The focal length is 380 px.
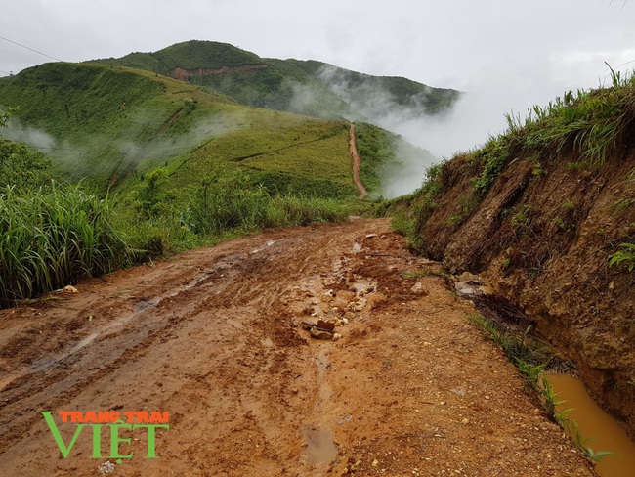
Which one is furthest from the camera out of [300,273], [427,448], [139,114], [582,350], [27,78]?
[27,78]

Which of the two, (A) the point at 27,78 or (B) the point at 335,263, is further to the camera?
(A) the point at 27,78

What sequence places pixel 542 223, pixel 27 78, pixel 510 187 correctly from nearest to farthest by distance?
pixel 542 223
pixel 510 187
pixel 27 78

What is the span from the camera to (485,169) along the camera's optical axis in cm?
694

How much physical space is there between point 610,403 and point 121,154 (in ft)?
184

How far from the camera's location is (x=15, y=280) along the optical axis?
15.8 ft

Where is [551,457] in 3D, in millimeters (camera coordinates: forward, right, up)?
(2473, 1534, -1438)

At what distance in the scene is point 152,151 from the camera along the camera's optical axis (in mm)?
48625

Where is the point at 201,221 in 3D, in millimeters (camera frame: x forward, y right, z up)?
(12883, -3955, 584)

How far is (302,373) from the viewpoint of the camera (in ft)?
12.7

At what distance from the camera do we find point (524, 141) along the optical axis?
20.2 feet

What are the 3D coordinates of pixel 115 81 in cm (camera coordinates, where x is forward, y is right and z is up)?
(6819, -3648, 2835)

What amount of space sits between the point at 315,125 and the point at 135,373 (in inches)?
2112

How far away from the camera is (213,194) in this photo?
13.7 metres

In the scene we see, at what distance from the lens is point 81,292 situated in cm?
542

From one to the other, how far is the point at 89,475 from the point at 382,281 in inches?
193

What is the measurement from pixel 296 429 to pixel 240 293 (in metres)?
3.31

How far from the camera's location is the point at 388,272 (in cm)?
684

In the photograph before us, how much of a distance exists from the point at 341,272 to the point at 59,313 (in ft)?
15.3

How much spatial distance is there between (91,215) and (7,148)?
439 inches

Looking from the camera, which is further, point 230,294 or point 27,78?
point 27,78

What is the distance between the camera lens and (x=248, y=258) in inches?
340

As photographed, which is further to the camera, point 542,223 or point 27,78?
point 27,78
